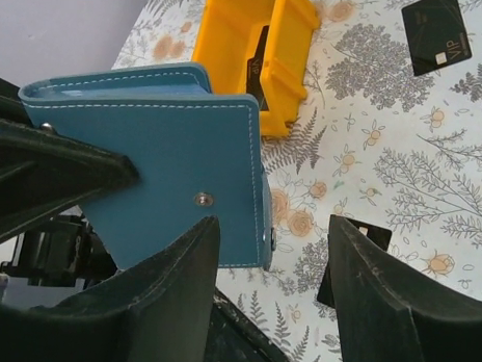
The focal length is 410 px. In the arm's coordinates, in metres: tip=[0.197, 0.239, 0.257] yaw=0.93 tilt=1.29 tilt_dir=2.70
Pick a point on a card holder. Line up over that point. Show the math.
Card holder: at (189, 140)
Spot straight below the gripper: (439, 281)
Error right in the image ≈ -0.023 m
Error up in the image ≈ 0.032 m
Image right, in the arm's axes = (cos(yaw), sin(yaw)) = (cos(0.93), sin(0.93)) = (0.598, 0.802)
Image up, in the arm's axes = (-sin(yaw), cos(yaw)) = (-0.802, 0.598)
Move = error right × image right + error up × image up = -0.023 × (0.598, 0.802) + 0.032 × (-0.802, 0.598) = (-0.039, 0.001) m
New position = tip + move = (0.197, 0.239) + (-0.039, 0.001) = (0.158, 0.240) m
Distance to move = √((-0.039)² + 0.001²) = 0.039 m
Lined up to begin with (within 0.02 m)? 0.039 ≥ 0.02, so no
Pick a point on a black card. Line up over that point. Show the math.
Black card: at (436, 34)
Spot straight below the gripper: (439, 281)
Error right in the image ≈ 0.032 m
Error up in the image ≈ 0.232 m
Image right, in the arm's axes = (cos(yaw), sin(yaw)) = (cos(0.93), sin(0.93)) = (0.598, 0.802)
Image up, in the arm's axes = (-sin(yaw), cos(yaw)) = (-0.802, 0.598)
Move = error right × image right + error up × image up = 0.032 × (0.598, 0.802) + 0.232 × (-0.802, 0.598) = (-0.167, 0.164) m
New position = tip + move = (0.197, 0.239) + (-0.167, 0.164) = (0.030, 0.403) m
Distance to move = √((-0.167)² + 0.164²) = 0.234 m
Lined up to begin with (within 0.02 m)? 0.234 ≥ 0.02, so no
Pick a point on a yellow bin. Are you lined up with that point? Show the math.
Yellow bin: at (257, 11)
Spot straight below the gripper: (439, 281)
Error right in the image ≈ -0.167 m
Error up in the image ≈ 0.337 m
Image right, in the arm's axes = (cos(yaw), sin(yaw)) = (cos(0.93), sin(0.93)) = (0.598, 0.802)
Image up, in the arm's axes = (-sin(yaw), cos(yaw)) = (-0.802, 0.598)
Move = error right × image right + error up × image up = -0.167 × (0.598, 0.802) + 0.337 × (-0.802, 0.598) = (-0.370, 0.068) m
New position = tip + move = (0.197, 0.239) + (-0.370, 0.068) = (-0.173, 0.307) m
Distance to move = √((-0.370)² + 0.068²) = 0.376 m
Lined up (within 0.02 m)? 0.376 ≥ 0.02, so no
